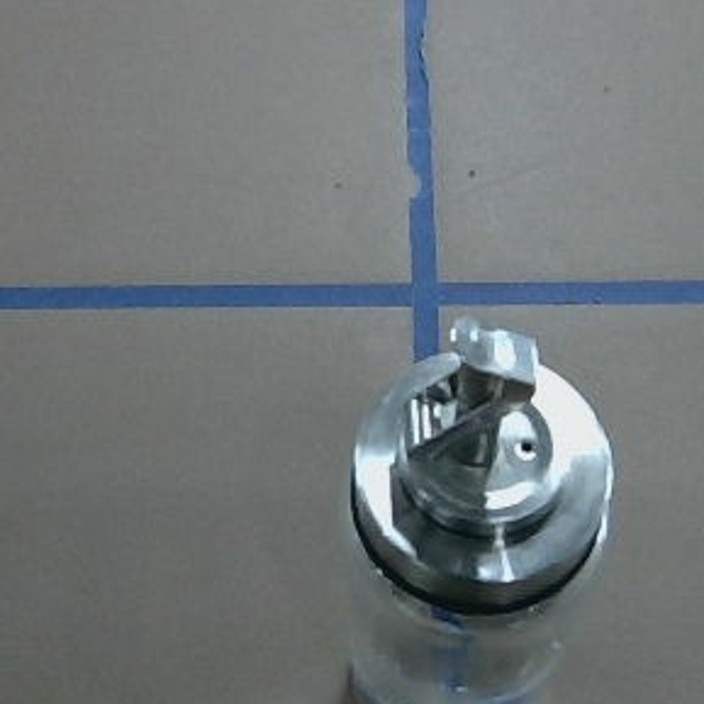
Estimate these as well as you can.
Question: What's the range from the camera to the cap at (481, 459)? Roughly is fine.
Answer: around 8 inches

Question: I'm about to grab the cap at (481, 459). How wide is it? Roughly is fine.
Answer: around 2 inches

